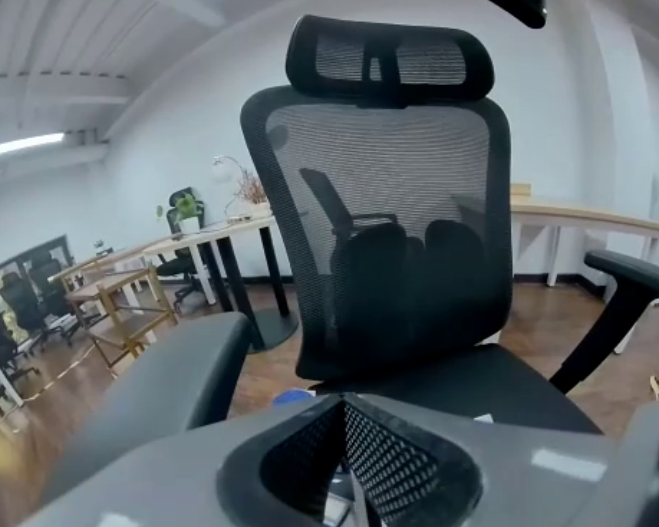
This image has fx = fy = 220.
Input: closer one? pixel (296,249) / pixel (523,197)
Output: Pixel (296,249)
Input: closer one? pixel (517,341) / pixel (375,266)
Output: Pixel (375,266)
Input: closer one? pixel (404,227) / pixel (214,260)
Output: Pixel (404,227)
Input: Next, the distance between pixel (303,206) and pixel (214,260). No need to be exact.
Output: Roughly 1273 millimetres
Input: So how far away from us is pixel (303,206) in this picture? No need to be exact.
Output: Roughly 341 millimetres
